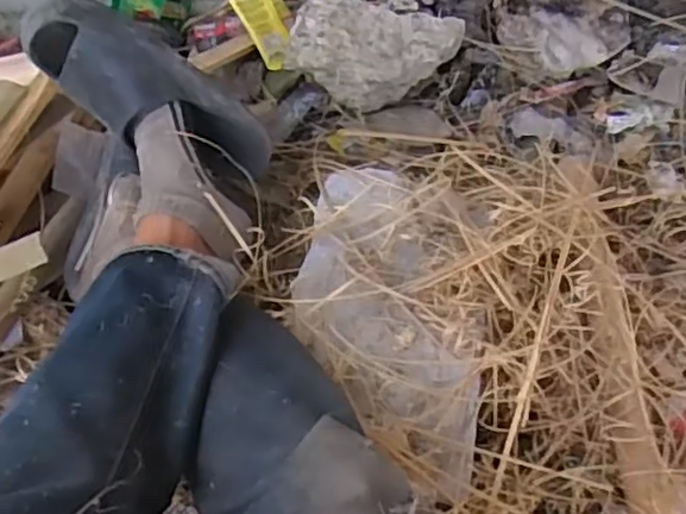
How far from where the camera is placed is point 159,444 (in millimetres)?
582

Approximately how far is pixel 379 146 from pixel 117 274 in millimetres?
448

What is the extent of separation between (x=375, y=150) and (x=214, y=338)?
1.464 feet

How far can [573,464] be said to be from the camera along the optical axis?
70.6 centimetres

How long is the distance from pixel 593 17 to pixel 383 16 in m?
0.345

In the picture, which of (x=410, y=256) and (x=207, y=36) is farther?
(x=207, y=36)

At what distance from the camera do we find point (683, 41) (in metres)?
1.137

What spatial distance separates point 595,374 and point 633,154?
40.2 cm

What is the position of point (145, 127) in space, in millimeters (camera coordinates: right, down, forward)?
(-203, -133, 768)

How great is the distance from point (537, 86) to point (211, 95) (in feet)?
1.680

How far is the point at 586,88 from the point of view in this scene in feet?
3.539

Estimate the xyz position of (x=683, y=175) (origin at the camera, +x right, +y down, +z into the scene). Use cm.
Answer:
(44.0, -10.5, 95.2)

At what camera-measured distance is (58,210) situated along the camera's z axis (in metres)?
0.849

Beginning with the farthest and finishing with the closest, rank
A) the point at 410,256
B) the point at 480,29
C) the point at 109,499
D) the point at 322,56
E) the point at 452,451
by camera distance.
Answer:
1. the point at 480,29
2. the point at 322,56
3. the point at 410,256
4. the point at 452,451
5. the point at 109,499

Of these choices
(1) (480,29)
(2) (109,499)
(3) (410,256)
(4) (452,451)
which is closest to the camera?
(2) (109,499)

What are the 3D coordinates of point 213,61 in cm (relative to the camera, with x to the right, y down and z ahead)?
(-18.4, -27.9, 106.0)

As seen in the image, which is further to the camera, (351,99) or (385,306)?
(351,99)

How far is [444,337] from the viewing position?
703mm

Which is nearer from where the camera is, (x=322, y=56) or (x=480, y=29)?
(x=322, y=56)

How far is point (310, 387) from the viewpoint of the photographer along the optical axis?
616mm

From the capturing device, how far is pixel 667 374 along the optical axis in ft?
2.484

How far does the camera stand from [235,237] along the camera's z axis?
744mm

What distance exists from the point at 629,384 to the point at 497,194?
25.0cm
